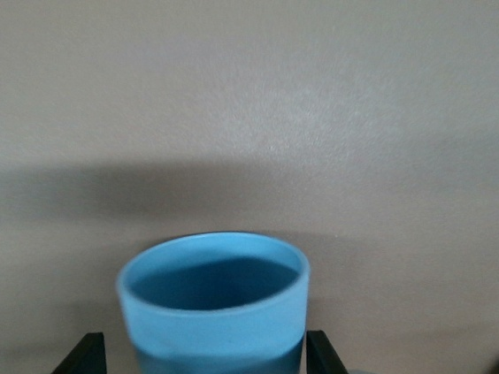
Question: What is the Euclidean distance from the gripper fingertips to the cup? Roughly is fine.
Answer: 2 cm

